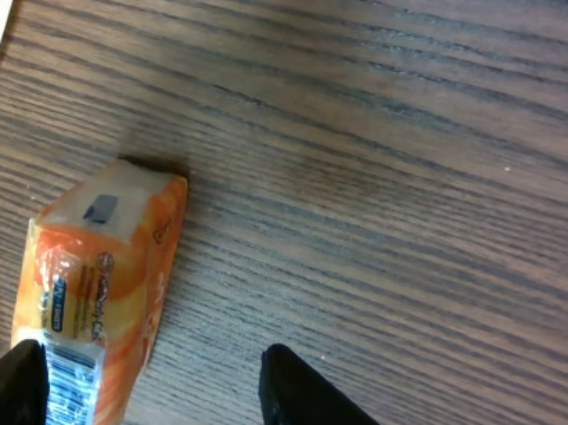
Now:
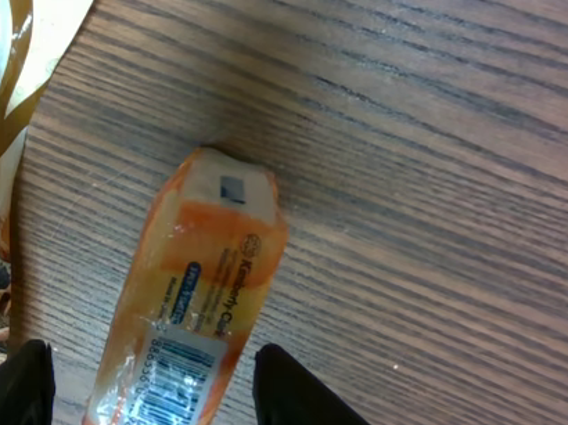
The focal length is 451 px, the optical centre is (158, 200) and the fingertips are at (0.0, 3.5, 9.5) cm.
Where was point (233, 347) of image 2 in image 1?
[111, 350]
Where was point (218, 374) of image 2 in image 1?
[103, 374]
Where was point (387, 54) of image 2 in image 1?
[276, 59]
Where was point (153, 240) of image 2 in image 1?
[29, 260]
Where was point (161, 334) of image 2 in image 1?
[48, 340]
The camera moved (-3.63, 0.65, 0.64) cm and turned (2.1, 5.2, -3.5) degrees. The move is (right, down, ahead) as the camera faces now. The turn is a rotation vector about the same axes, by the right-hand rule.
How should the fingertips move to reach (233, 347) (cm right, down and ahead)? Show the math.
Same point in image 1: (111, 350)
Lens distortion: small
Corrected for the turn = (111, 350) rotated by (-2.1, -5.2, 3.5) degrees = (58, 366)
Disparity in x = 58 - 233 = -175 px
Pixels from centre = 58 - 158 = -100 px
Depth = (focal length * move right - pixels from centre * move ahead) / disparity = (451 * (-3.63) - (-100) * 0.64) / (-175) = (-1637.13 - (-64)) / (-175) = -1573.13 / (-175) = 9.0 cm
Right of the camera = (x - centre x) * depth / focal length = (233 - 158) * 9.0 / 451 = 1.5 cm
Down from the camera = (y - centre y) * depth / focal length = (347 - 200) * 9.0 / 451 = 2.9 cm
Offset = (right, down, depth) - fingertips = (1.5, 2.9, 9.0) - (0.0, 3.5, 9.5) = (1.5, -0.6, -0.5) cm
Between the fingers? yes
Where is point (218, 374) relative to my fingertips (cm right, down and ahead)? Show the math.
Same point in image 1: (103, 374)
Lens distortion: small
Corrected for the turn = (103, 374) rotated by (-2.1, -5.2, 3.5) degrees = (48, 391)
Disparity in x = 48 - 218 = -170 px
Pixels from centre = 48 - 158 = -110 px
Depth = (focal length * move right - pixels from centre * move ahead) / disparity = (451 * (-3.63) - (-110) * 0.64) / (-170) = (-1637.13 - (-70.4)) / (-170) = -1566.73 / (-170) = 9.2 cm
Right of the camera = (x - centre x) * depth / focal length = (218 - 158) * 9.2 / 451 = 1.2 cm
Down from the camera = (y - centre y) * depth / focal length = (374 - 200) * 9.2 / 451 = 3.5 cm
Offset = (right, down, depth) - fingertips = (1.2, 3.5, 9.2) - (0.0, 3.5, 9.5) = (1.2, 0.0, -0.3) cm
Between the fingers? yes
